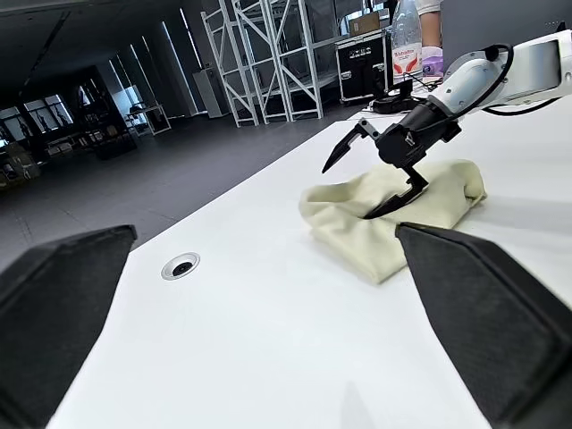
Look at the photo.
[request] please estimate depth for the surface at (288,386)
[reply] 22.6 cm
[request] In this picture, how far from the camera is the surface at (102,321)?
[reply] 7.8 cm
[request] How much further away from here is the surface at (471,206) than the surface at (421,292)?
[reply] 28.1 cm
